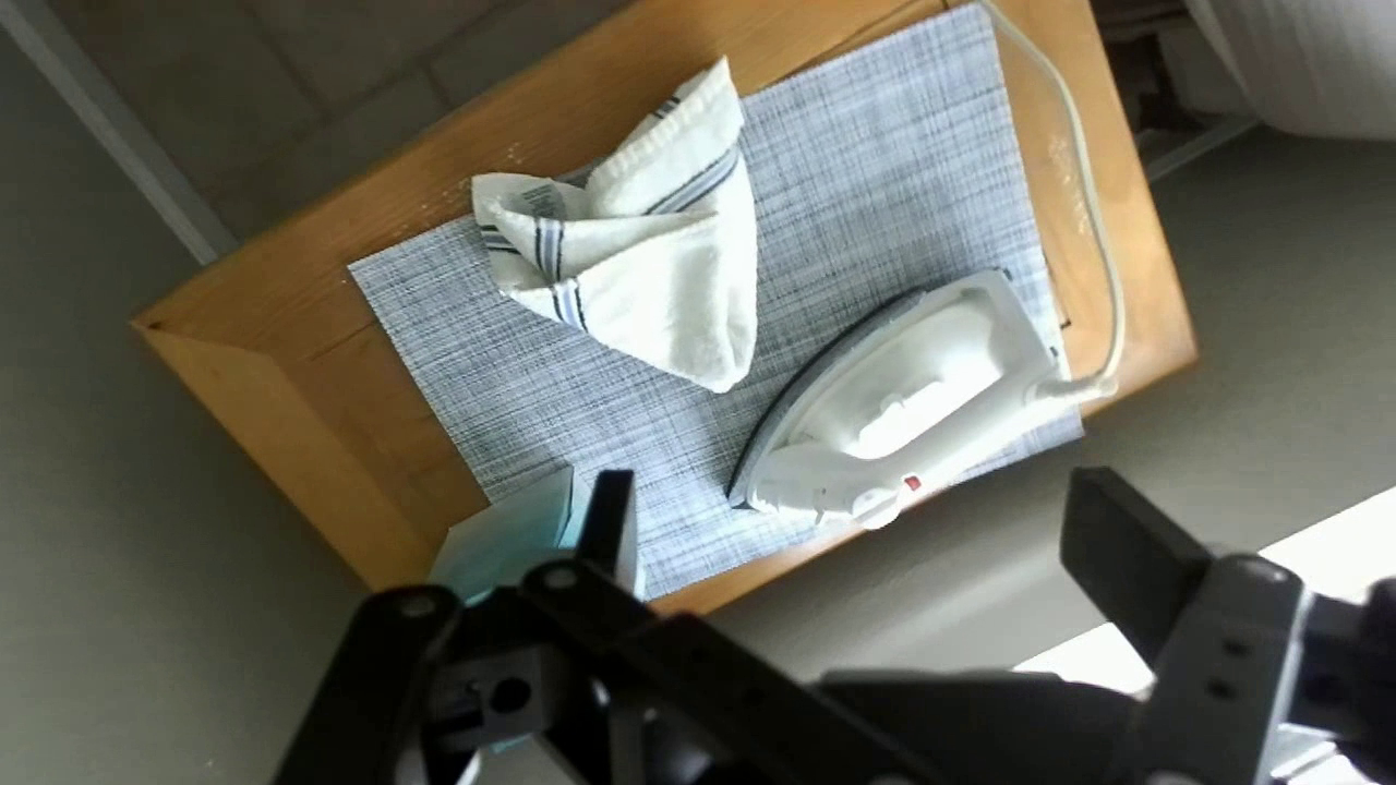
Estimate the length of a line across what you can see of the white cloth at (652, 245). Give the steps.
Real size ≈ 16.8 cm
Edge pixels: (498, 288), (754, 217)
Apparent size = √((754 − 498)² + (288 − 217)²) = 266 px
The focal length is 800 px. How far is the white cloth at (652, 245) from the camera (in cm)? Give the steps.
Depth = focal length × real size ÷ apparent size = 800 × 16.8 ÷ 266 = 50.5 cm
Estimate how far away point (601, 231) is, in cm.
47.6
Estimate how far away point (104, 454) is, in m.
0.78
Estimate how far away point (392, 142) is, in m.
1.16
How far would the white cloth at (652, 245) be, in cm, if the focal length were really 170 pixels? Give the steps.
Depth = focal length × real size ÷ apparent size = 170 × 16.8 ÷ 266 = 10.7 cm
